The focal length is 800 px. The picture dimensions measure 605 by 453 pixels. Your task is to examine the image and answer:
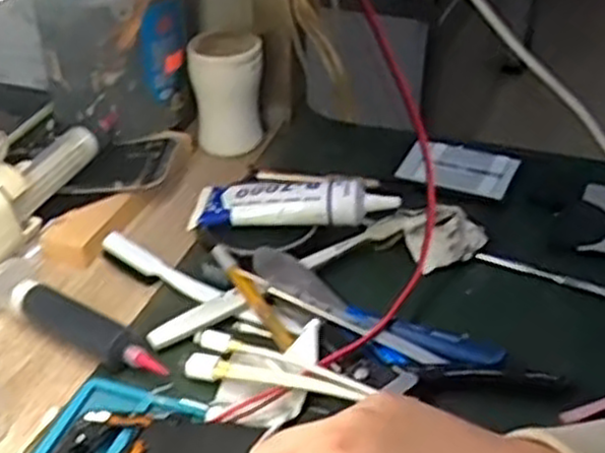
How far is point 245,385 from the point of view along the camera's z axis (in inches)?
16.59

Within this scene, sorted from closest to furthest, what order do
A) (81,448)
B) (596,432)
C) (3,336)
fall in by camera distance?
(596,432)
(81,448)
(3,336)

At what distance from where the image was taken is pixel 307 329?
444mm

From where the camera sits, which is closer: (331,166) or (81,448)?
(81,448)

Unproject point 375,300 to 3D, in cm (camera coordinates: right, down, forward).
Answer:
(4.6, 4.8, 51.4)

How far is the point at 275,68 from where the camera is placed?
623mm

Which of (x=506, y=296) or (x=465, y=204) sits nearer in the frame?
(x=506, y=296)

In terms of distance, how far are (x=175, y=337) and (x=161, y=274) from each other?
0.185 feet

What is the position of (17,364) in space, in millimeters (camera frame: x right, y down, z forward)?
(-166, 80, 449)

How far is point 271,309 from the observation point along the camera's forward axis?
463mm

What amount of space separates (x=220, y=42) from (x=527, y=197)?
0.812 ft

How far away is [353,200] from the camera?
513 millimetres

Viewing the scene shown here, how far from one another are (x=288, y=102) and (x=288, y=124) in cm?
1.9

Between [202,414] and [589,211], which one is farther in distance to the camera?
[589,211]

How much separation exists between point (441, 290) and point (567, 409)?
11.4cm

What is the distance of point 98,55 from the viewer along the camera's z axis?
0.59m

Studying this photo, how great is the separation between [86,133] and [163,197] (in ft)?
0.24

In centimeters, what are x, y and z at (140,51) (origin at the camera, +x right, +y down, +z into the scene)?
(-11.9, -12.8, 58.7)

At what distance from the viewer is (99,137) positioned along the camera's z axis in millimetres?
561

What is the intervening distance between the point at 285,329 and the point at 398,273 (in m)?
0.10

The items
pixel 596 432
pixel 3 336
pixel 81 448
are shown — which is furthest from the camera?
pixel 3 336

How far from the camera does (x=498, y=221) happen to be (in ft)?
1.75

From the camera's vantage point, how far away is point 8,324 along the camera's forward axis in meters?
0.47
